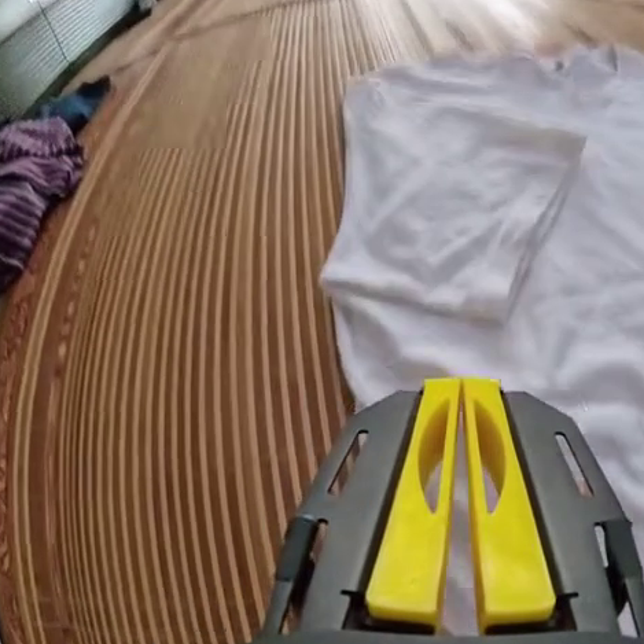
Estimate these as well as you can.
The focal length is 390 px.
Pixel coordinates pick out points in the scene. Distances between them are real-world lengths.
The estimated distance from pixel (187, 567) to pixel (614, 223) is 30.8 in.
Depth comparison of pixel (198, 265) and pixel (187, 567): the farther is pixel (198, 265).
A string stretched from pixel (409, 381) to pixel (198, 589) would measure 14.3 in.
